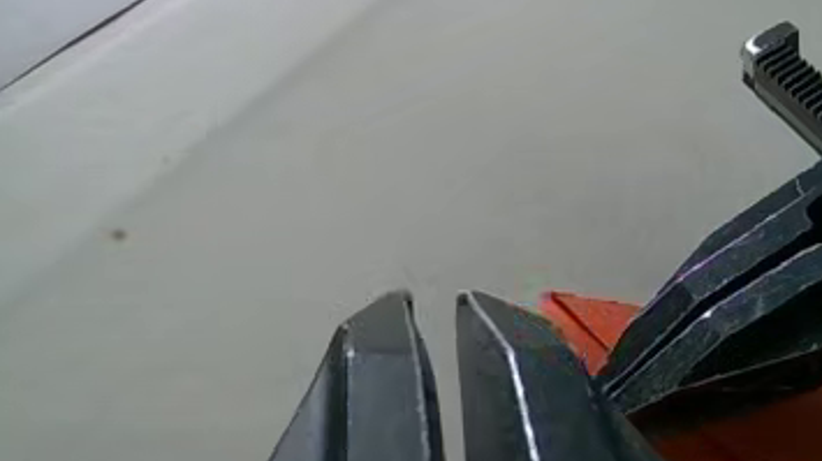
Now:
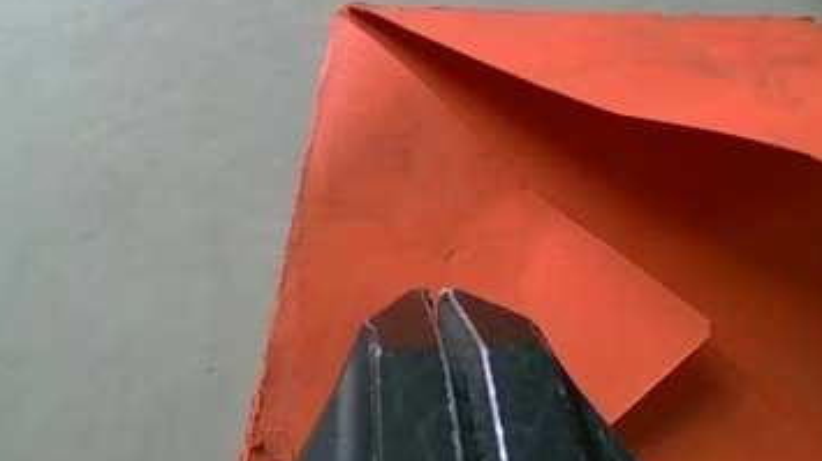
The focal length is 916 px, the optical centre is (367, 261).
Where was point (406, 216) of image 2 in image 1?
hidden
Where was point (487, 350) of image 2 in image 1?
on the gripper
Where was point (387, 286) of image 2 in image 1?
out of view
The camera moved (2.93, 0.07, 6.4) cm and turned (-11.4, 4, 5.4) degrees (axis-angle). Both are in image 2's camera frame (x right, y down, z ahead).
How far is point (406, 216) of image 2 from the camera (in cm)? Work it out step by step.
In image 1: hidden, so can't triangulate
Estimated depth ≈ 11.1 cm
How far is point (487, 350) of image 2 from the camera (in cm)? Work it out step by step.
In image 1: it moves with the camera, so can't triangulate
Estimated depth ≈ 7.8 cm
